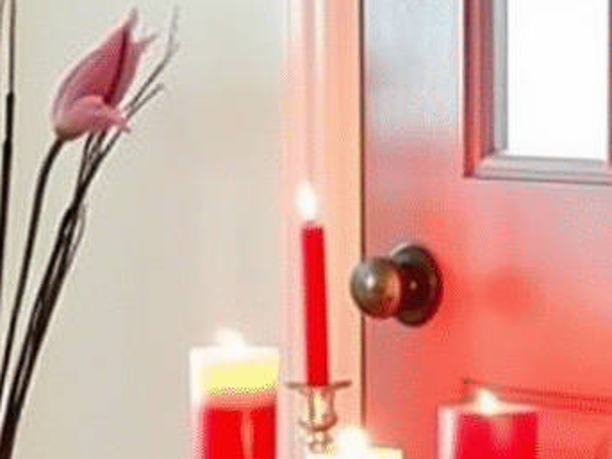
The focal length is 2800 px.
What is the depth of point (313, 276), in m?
2.479
